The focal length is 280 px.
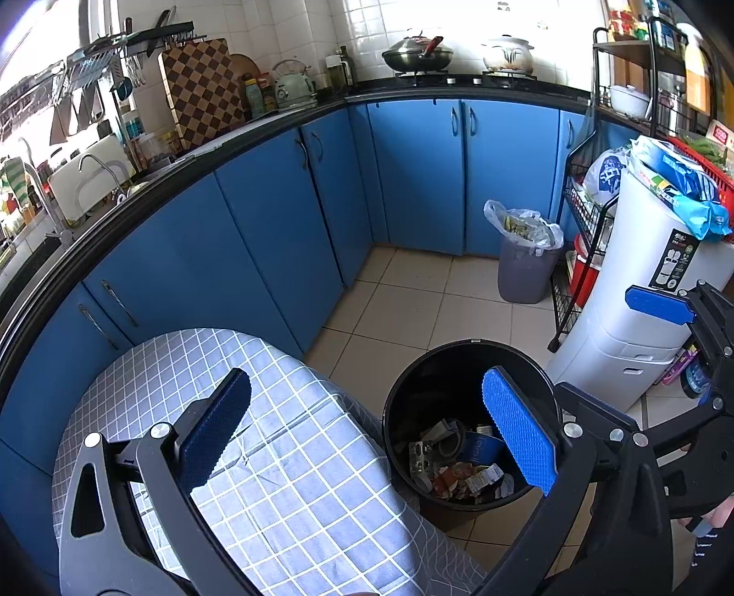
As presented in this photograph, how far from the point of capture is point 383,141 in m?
1.04

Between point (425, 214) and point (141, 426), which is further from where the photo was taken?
point (425, 214)

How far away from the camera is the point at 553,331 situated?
933mm

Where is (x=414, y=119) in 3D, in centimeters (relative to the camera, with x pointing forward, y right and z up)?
(92.4, 18.6, 67.5)

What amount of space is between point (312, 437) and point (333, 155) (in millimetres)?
976

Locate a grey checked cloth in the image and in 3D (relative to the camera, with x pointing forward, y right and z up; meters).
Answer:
(275,459), at (0.222, -0.084, -0.152)

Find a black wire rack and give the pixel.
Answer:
(587, 215)

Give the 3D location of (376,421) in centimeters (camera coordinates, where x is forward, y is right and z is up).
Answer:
(35.3, 1.4, -16.9)

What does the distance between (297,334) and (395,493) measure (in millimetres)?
808

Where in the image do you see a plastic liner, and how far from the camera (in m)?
(547, 237), 0.844 m

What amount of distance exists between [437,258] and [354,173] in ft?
1.87

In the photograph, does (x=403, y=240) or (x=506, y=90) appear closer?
(x=506, y=90)

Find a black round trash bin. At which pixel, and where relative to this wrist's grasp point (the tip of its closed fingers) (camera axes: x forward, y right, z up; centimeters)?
(403, 404), offset (24.1, 5.3, -11.6)

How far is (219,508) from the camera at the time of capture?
7.24 inches

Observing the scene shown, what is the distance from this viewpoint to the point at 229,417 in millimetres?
79

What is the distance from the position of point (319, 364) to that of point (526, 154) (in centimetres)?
112.3

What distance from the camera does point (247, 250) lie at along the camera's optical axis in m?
0.69

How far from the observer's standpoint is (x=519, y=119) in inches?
30.41

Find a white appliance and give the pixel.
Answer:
[618,306]

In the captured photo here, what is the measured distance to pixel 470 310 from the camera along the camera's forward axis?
3.583 feet

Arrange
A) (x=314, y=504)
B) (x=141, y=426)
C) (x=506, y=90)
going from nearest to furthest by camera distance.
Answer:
(x=314, y=504)
(x=141, y=426)
(x=506, y=90)

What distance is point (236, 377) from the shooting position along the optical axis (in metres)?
0.09
